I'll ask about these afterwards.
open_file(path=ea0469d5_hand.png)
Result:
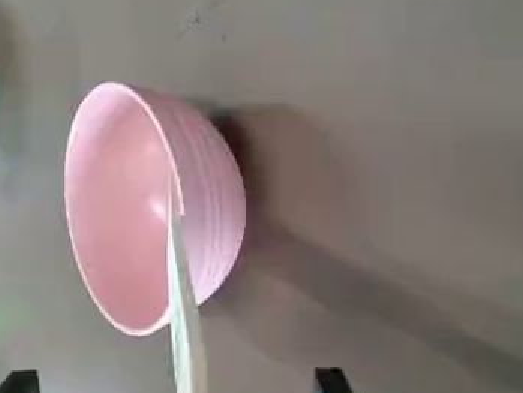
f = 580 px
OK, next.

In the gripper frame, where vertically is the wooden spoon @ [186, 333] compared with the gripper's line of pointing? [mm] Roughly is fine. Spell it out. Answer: up by sixteen millimetres
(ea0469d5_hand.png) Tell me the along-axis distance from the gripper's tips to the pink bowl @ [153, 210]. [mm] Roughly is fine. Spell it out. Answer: one hundred seventy-four millimetres
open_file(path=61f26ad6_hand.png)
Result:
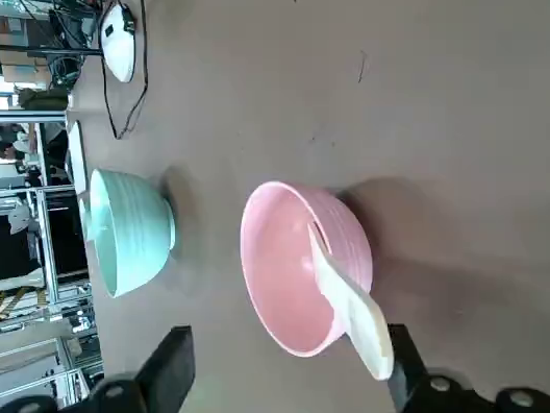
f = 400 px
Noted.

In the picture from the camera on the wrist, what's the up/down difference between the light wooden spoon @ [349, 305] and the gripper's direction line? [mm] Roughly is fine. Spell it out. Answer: up by eight millimetres
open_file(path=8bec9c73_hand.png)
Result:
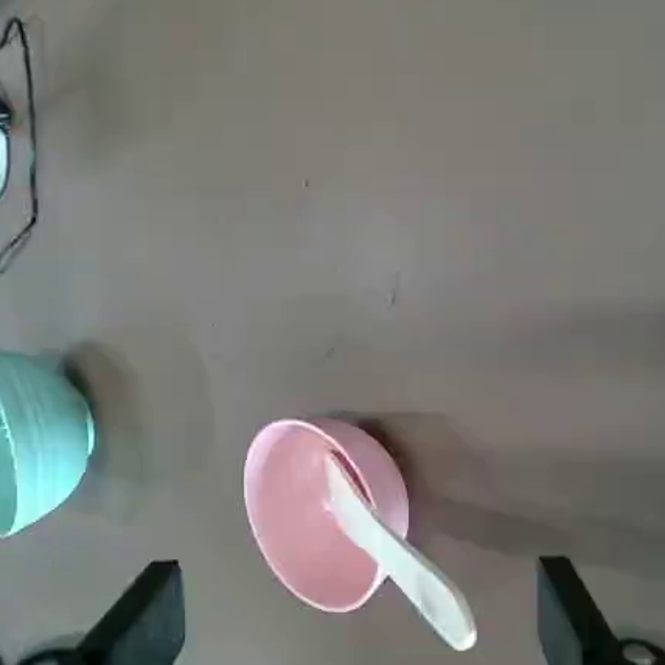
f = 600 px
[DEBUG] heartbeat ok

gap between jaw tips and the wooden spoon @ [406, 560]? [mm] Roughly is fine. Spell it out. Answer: one hundred twenty-six millimetres
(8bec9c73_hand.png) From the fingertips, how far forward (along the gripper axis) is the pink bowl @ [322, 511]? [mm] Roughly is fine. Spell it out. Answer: two hundred forty-nine millimetres
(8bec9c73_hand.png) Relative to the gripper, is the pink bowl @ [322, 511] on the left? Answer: yes
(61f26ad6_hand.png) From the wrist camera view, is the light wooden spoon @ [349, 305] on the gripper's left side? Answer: no
